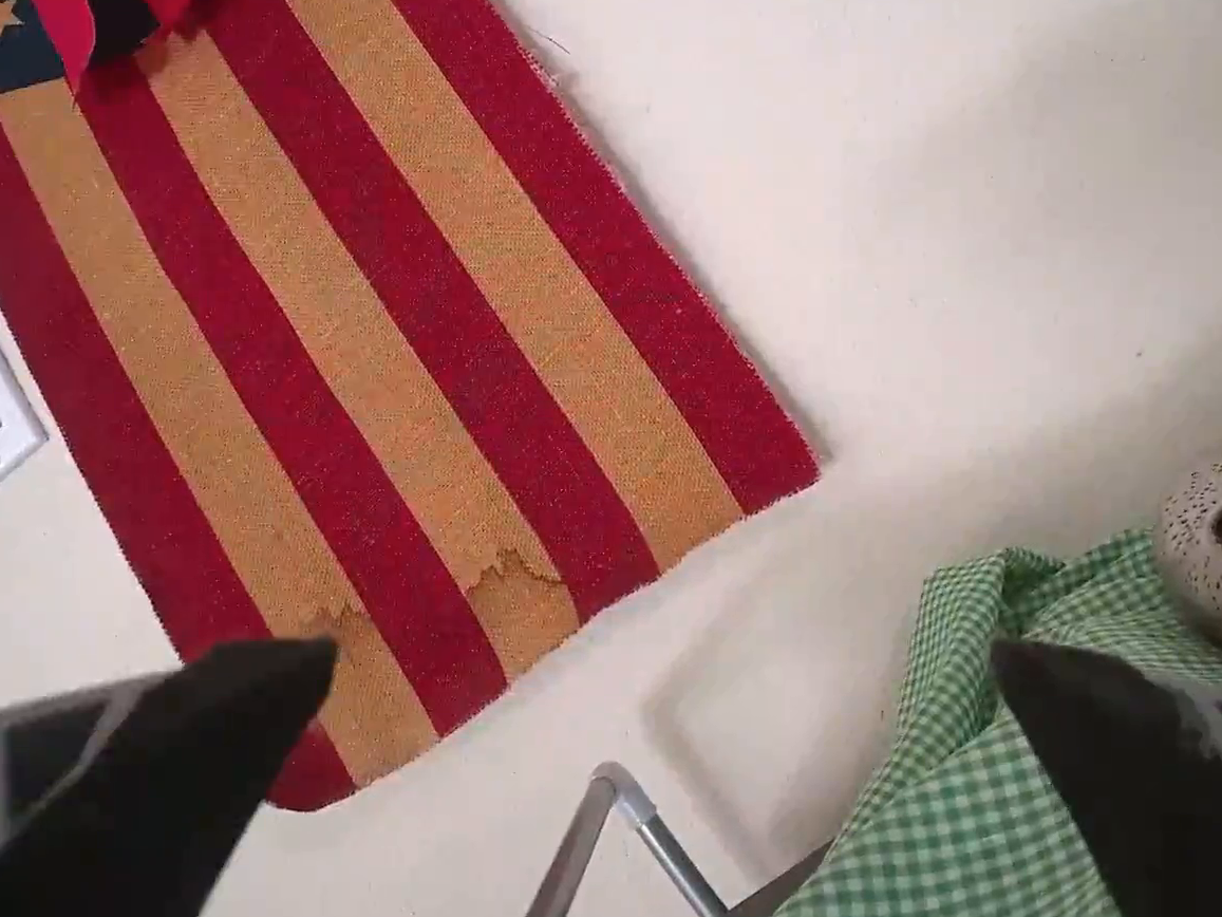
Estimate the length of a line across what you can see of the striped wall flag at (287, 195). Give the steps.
Actual size: about 33.6 cm
Edge pixels: (33, 373), (514, 37)
Size in the image = sqrt((514 - 33)^2 + (373 - 37)^2) = 587 px
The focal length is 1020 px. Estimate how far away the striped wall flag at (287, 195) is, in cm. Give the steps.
Depth = focal length * actual size / size in the image = 1020 * 33.6 / 587 = 58.4 cm
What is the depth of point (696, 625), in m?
0.52
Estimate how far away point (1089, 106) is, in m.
0.52
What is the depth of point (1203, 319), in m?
0.50
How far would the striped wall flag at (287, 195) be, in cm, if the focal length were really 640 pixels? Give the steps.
Depth = focal length * actual size / size in the image = 640 * 33.6 / 587 = 36.6 cm
